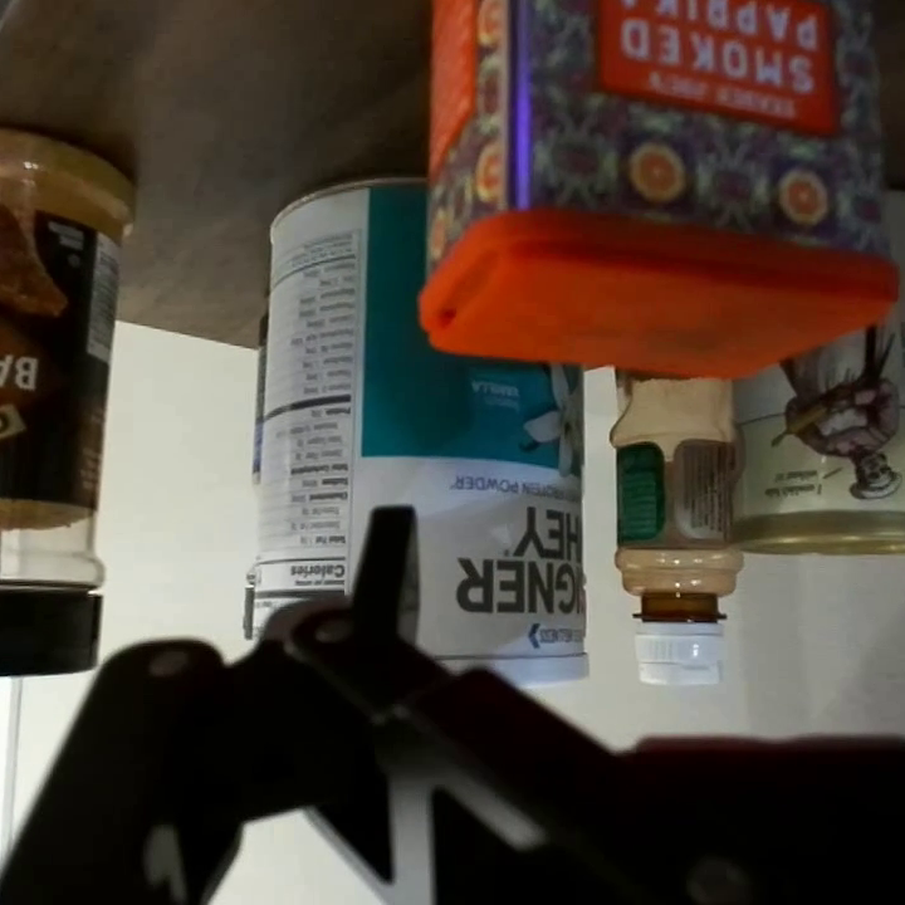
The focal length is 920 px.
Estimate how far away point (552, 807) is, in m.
0.079
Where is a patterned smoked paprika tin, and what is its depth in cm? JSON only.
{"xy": [660, 236], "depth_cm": 11.9}
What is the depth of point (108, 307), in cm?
25.5
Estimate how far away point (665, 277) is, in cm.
12.1
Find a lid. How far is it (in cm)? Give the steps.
Position in the image: (676, 645)
Endpoints: (636, 654), (723, 654)
Apparent size = 723 - 636 = 87 px
Physical size ≈ 2.8 cm
Distance = focal length · physical size / apparent size = 920 · 2.8 / 87 = 29.6 cm
